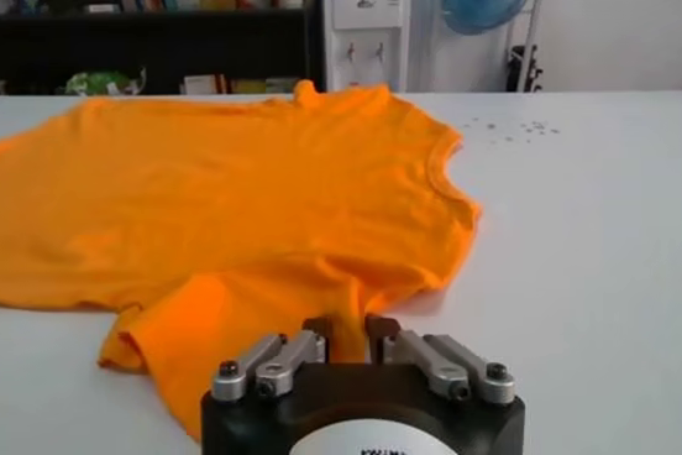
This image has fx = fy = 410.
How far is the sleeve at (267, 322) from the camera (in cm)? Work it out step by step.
Actual size ~ 14.9 cm
Edge pixels: (153, 377), (392, 264)
Size in the image = sqrt((392 - 153)**2 + (377 - 264)**2) = 264 px
Depth = focal length * actual size / size in the image = 410 * 14.9 / 264 = 23.1 cm
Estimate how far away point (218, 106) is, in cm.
57.6
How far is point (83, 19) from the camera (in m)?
1.612
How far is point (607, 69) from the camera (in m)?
1.717
